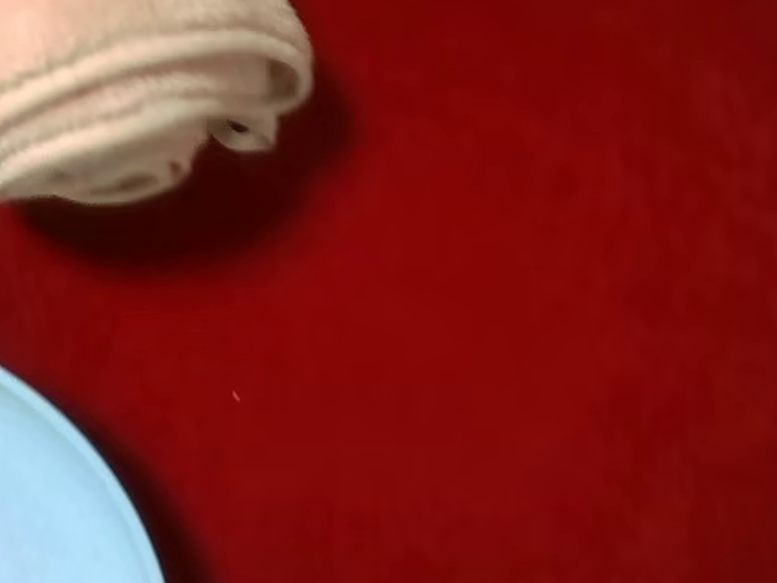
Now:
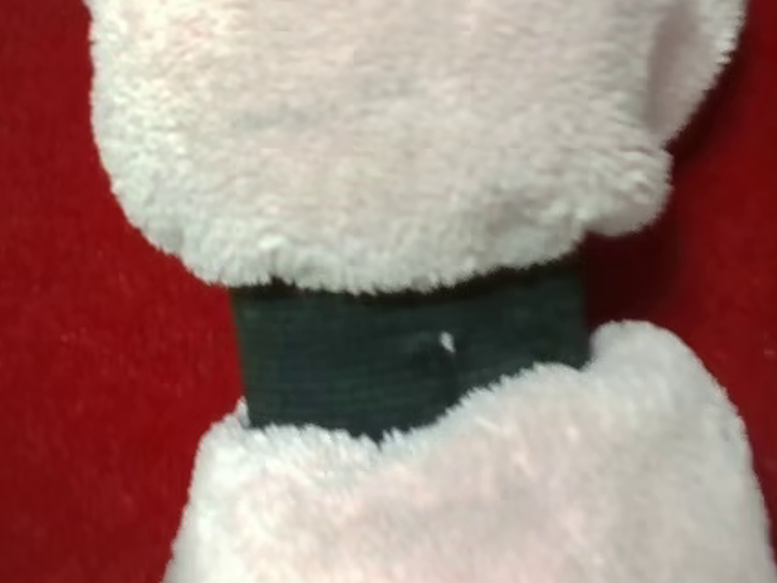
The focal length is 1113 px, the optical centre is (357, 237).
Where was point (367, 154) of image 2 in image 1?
out of view
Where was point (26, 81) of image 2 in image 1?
out of view
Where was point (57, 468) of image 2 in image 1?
out of view
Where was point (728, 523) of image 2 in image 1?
out of view
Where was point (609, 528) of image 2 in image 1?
out of view
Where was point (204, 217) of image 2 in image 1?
out of view
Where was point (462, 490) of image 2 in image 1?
out of view
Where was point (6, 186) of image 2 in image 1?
out of view
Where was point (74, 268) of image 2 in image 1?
out of view
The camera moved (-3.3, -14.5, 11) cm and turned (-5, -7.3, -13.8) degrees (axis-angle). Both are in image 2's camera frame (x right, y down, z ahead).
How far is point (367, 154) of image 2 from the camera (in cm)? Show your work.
Match in image 1: out of view, so can't triangulate
Depth ~ 13.5 cm
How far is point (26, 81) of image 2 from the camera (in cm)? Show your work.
Match in image 1: out of view, so can't triangulate
Depth ~ 21.1 cm
